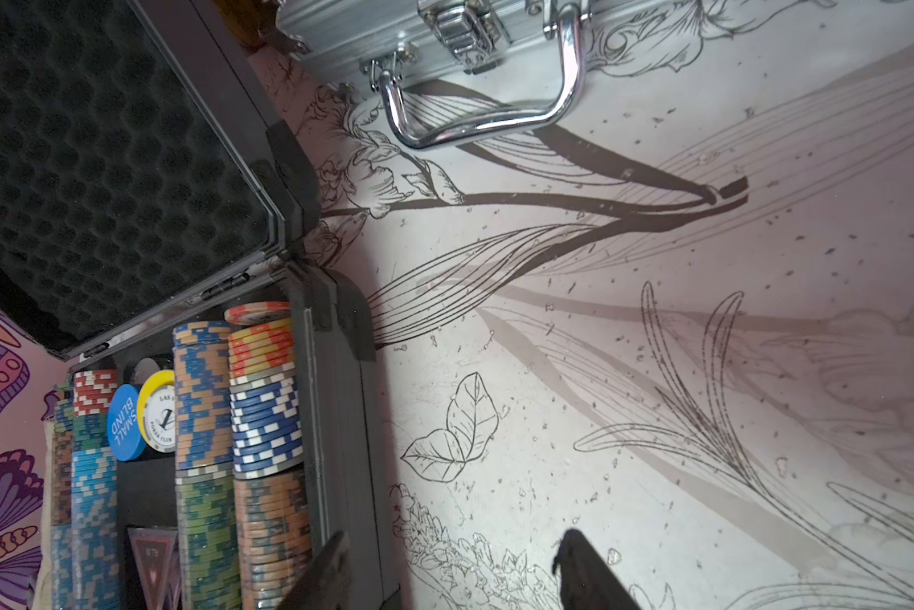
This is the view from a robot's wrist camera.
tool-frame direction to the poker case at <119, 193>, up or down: up
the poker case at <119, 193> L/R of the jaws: left
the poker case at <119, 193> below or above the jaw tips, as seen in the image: above
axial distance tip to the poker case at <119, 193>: 7.3 inches
